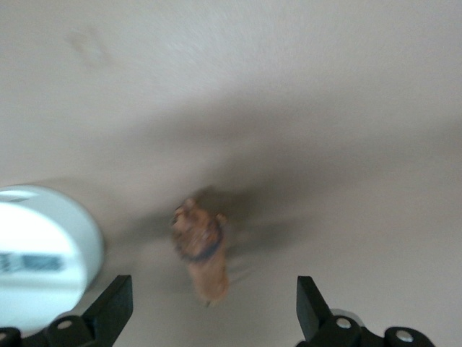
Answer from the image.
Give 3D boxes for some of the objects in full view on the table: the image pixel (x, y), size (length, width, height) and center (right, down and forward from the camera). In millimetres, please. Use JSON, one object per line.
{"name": "brown dog figurine", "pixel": [198, 236], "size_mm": [91, 33, 66], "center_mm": [-18, 60, 224]}

